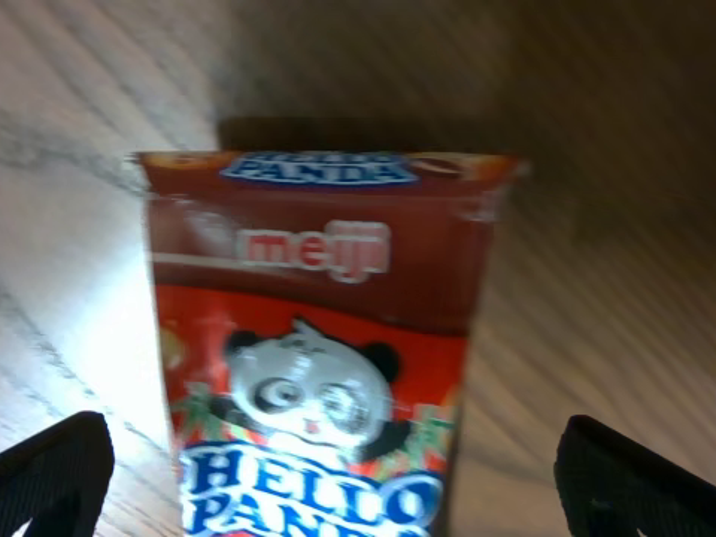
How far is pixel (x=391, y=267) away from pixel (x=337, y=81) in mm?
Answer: It's about 60 mm.
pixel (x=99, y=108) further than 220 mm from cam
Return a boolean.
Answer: False
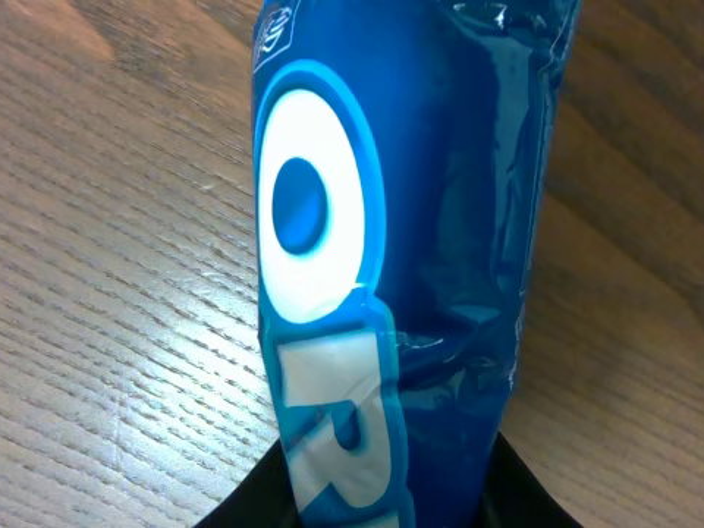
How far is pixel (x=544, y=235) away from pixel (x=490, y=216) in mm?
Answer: It's about 46 mm.
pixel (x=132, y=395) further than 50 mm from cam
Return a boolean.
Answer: True
